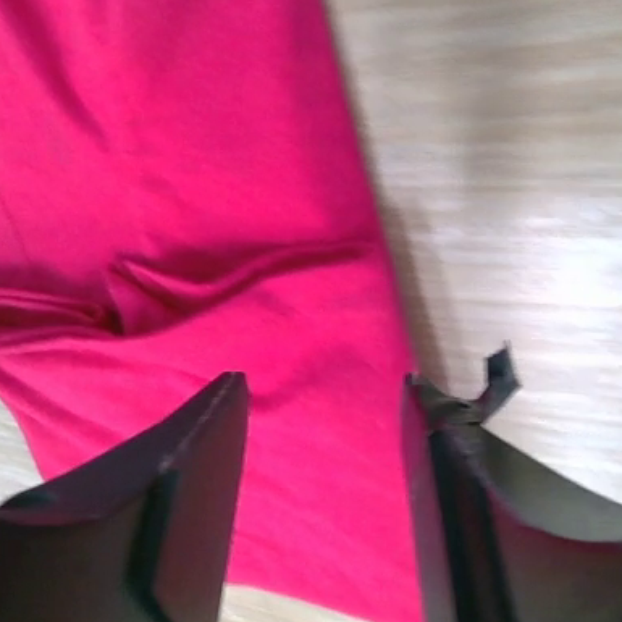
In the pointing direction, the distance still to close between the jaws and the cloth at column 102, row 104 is 10 cm.
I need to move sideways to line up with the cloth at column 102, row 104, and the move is 7 cm left.
